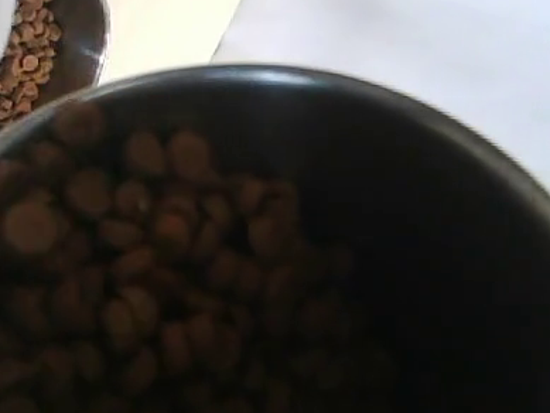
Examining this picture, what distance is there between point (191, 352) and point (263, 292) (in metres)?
0.02

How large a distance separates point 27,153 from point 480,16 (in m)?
0.53

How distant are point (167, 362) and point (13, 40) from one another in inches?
9.28

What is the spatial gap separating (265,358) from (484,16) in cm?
53.4

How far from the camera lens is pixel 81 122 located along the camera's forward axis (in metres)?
0.10

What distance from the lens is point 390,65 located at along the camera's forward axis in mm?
584

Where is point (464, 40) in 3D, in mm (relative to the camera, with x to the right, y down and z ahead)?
(151, -133, 573)

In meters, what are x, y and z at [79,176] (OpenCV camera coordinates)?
(-0.030, -0.005, 0.107)

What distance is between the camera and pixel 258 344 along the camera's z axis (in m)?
0.10

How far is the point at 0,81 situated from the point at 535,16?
0.43 metres

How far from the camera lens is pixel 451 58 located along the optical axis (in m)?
0.57

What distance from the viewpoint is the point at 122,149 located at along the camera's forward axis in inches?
4.37

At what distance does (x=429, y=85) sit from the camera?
0.57 m

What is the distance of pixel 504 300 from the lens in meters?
0.10

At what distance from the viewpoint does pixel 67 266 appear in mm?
104

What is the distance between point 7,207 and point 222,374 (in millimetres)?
39

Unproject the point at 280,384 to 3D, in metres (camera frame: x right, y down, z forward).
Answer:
(0.001, 0.023, 0.090)

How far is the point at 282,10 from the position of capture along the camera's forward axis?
2.031ft

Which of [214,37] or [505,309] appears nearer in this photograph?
[505,309]

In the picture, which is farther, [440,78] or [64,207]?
[440,78]

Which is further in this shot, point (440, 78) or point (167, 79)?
point (440, 78)
